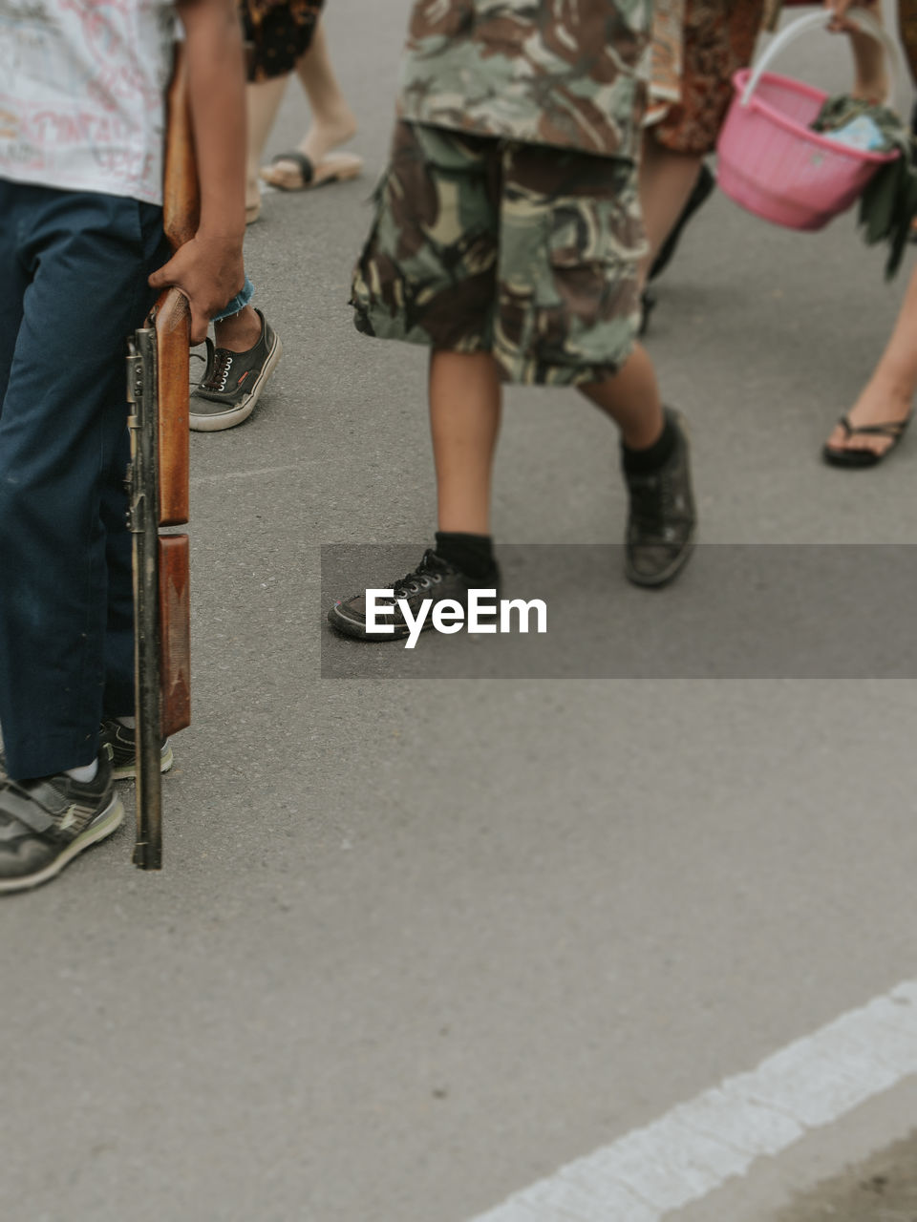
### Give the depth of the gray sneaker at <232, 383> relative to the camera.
It's 269.7 cm away.

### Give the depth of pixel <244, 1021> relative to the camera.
It's 419.0 cm away.

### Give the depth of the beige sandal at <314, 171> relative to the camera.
It's 403.3 cm away.

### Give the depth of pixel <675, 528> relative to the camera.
It's 589.6 cm away.

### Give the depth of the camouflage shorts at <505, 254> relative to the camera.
It's 256.4 cm away.

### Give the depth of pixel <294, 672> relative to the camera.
It's 276.6 cm away.

